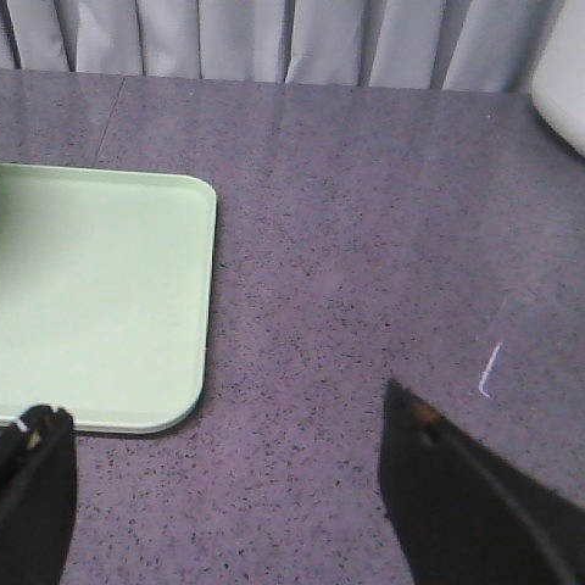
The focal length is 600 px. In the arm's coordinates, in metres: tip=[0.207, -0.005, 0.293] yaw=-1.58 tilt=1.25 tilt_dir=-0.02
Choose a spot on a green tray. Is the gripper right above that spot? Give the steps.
Green tray: pixel (16, 287)
Going straight down, the gripper lands: below the image
Gap right in the image ≈ -0.138 m
Gap up in the image ≈ 0.253 m
Image right, in the arm's axes = (cos(yaw), sin(yaw)) = (cos(-1.58), sin(-1.58)) = (-0.009, -1.000)
Image up, in the arm's axes = (-sin(yaw), cos(yaw)) = (1.000, -0.009)
Move = gap right × image right + gap up × image up = -0.138 × (-0.009, -1.000) + 0.253 × (1.000, -0.009) = (0.254, 0.136) m
Goal = tip + move = (0.207, -0.005) + (0.254, 0.136) = (0.461, 0.131) m
Length of the move = √(0.254² + 0.136²) = 0.288 m
Lined up (within 0.02 m)? 0.288 ≥ 0.02, so no
